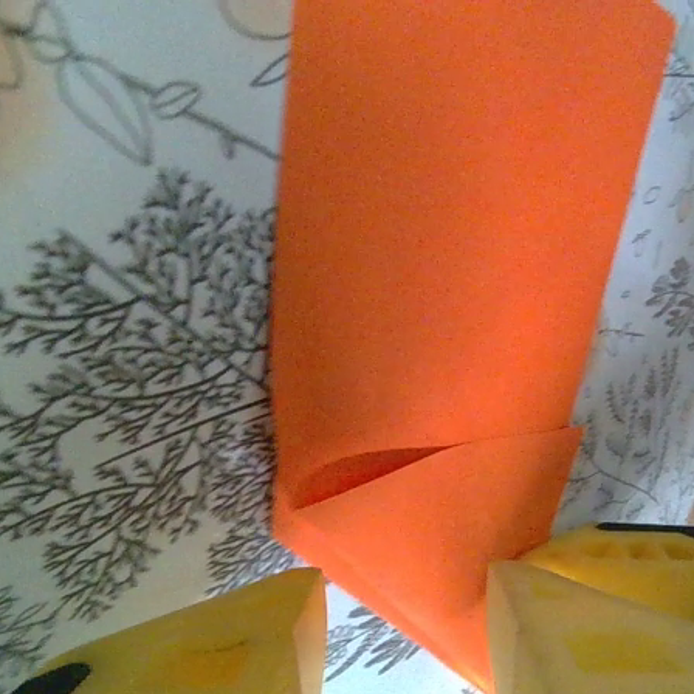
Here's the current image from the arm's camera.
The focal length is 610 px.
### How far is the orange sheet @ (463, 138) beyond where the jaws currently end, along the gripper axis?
39 millimeters

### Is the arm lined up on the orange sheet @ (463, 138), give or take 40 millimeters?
no

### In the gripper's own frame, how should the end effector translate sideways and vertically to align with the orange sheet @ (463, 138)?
right: 10 millimeters; up: 63 millimeters

